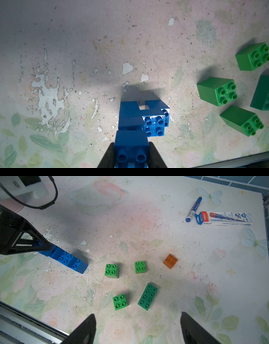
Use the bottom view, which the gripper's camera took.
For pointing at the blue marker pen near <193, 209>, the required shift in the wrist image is up.
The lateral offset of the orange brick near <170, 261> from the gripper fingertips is 105mm to the right.
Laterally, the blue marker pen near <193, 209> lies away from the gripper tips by 212mm to the right.
